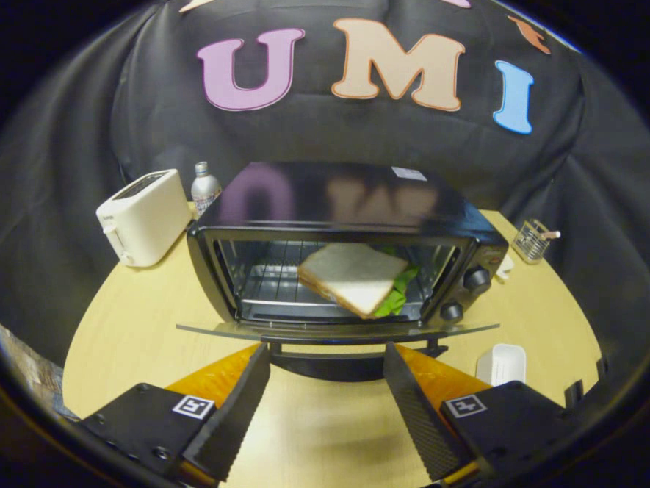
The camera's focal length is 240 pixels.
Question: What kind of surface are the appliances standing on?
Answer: A light wooden table

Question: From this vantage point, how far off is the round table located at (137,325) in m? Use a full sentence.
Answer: The estimated depth of the round table located at (137,325) from the camera is 0.285 meters.

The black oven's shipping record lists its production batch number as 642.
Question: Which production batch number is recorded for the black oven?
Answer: The black oven's production batch number is 642.

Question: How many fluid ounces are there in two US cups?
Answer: Two US cups contain 16 US fluid ounces.

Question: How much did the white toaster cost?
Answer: Can't tell from the photo

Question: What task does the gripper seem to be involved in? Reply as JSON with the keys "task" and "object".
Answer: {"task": "putting food into or taking it out of a toaster oven", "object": "sandwich"}

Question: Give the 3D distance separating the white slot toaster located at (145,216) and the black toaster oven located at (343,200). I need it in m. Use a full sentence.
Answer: The estimated distance from the black toaster oven located at (343,200) to the white slot toaster located at (145,216) is 0.386 meters.

